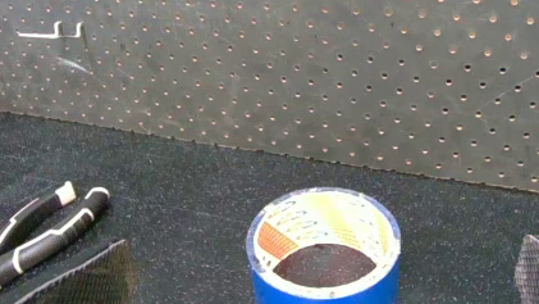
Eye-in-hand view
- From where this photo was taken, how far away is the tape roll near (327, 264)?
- 0.299 m
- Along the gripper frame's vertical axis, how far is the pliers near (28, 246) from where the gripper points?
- Down: 0.152 m
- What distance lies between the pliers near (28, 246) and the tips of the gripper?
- 0.301 m
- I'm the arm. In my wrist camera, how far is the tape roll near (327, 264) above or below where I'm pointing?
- Down: 0.162 m
